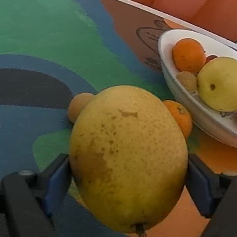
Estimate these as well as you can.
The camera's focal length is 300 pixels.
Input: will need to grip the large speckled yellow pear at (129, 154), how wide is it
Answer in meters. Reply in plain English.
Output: The width of the large speckled yellow pear at (129, 154) is 0.05 meters.
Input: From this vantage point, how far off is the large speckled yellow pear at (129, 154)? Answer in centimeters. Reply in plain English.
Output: Seen from the camera, the large speckled yellow pear at (129, 154) lies at a depth of 12 centimeters.
